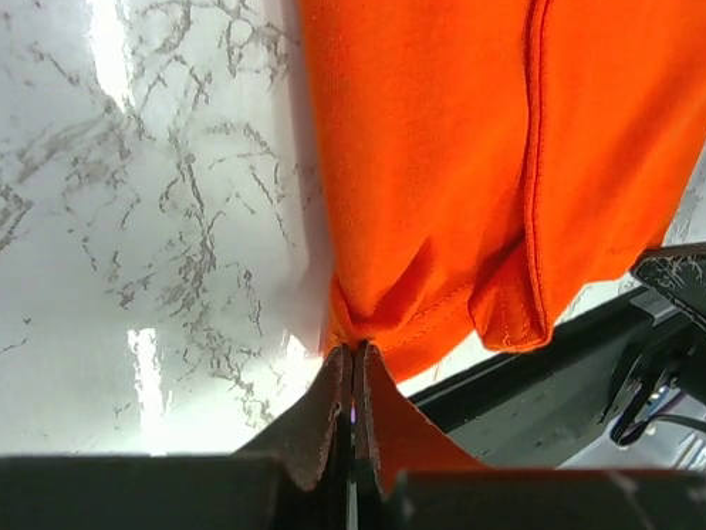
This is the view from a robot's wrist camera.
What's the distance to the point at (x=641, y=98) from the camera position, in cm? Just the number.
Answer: 18
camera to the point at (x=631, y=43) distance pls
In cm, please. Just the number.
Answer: 17
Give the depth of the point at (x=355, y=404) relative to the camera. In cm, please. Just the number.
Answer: 10
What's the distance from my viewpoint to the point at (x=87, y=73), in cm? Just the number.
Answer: 9
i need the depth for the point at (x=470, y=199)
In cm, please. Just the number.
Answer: 16
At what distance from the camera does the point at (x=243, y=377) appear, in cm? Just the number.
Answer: 15
